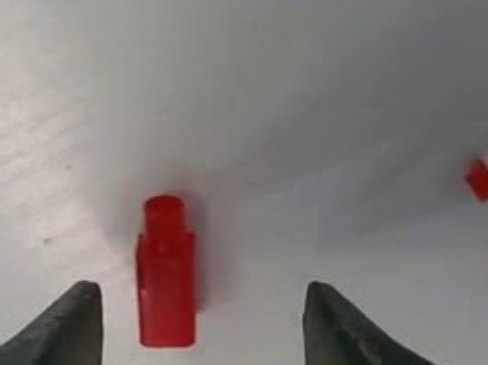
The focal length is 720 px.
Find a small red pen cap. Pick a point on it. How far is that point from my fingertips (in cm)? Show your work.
Where the fingertips would meet: at (202, 292), depth ≈ 14.9 cm
Small red pen cap: at (166, 246), depth ≈ 15.2 cm
Forward = object depth - fingertip depth = 15.2 - 14.9 = 0.3 cm
Right of the fingertips ≈ -0.8 cm
Down from the fingertips ≈ -0.9 cm
Distance = √(forward² + right² + down²) = √(0.3² + (-0.8)² + (-0.9)²) = 1.2 cm
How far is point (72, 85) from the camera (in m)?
0.145
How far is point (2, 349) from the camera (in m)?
0.105
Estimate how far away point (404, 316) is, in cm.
16.9
